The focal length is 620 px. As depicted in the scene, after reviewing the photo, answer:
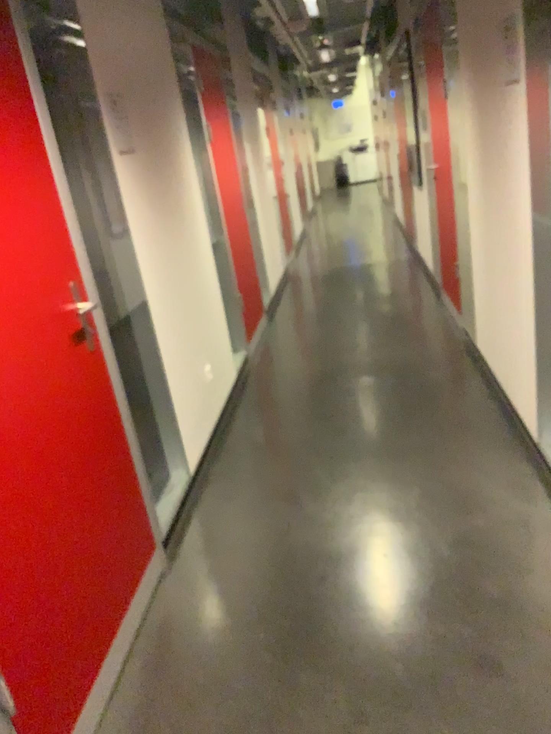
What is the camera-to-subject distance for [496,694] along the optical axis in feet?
5.29

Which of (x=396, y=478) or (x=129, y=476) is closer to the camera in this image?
(x=129, y=476)

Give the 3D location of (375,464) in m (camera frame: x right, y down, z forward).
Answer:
(0.46, 0.48, 2.80)

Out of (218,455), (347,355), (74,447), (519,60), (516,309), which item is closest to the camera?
(74,447)

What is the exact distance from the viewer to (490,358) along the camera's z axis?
301 centimetres

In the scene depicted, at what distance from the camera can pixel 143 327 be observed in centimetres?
261

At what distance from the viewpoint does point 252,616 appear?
2.02 metres

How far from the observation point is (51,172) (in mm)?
1828

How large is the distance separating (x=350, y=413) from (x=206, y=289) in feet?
3.46

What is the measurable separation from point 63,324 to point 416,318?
336 centimetres

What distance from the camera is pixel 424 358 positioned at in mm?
3920

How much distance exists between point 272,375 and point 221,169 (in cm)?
147

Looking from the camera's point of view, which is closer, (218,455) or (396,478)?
(396,478)

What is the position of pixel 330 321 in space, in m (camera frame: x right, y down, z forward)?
(0.45, -0.30, 4.95)

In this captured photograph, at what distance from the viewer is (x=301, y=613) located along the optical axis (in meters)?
1.99

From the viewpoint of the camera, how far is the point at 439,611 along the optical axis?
6.25 ft

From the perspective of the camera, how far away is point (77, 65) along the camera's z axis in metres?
2.27

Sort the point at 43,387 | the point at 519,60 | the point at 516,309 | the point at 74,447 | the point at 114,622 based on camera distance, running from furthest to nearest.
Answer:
1. the point at 516,309
2. the point at 519,60
3. the point at 114,622
4. the point at 74,447
5. the point at 43,387

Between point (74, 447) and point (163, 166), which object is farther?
point (163, 166)

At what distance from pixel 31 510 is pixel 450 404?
229 centimetres

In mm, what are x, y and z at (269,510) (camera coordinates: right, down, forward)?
(-18, 631, 2580)

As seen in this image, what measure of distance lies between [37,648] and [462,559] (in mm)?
1355

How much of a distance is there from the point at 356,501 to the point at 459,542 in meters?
0.48
